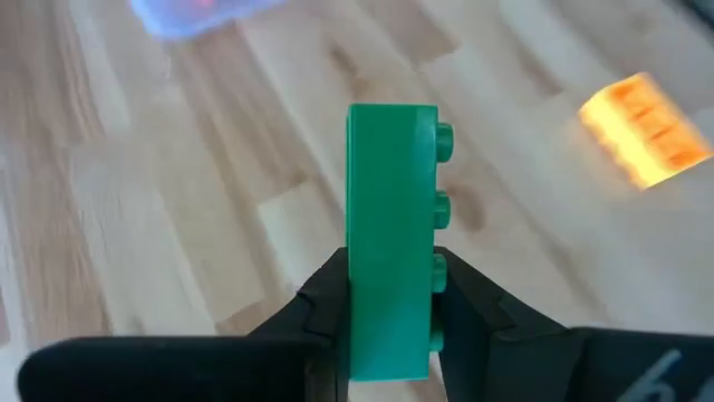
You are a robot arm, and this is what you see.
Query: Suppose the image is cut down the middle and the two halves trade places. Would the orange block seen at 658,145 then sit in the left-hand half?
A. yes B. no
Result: A. yes
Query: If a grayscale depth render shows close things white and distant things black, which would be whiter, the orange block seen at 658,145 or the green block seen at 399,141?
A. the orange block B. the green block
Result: B. the green block
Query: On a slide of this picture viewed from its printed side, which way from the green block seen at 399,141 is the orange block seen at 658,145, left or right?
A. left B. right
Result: B. right
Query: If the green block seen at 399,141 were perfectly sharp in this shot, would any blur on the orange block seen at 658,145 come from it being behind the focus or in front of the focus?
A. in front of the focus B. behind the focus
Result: B. behind the focus
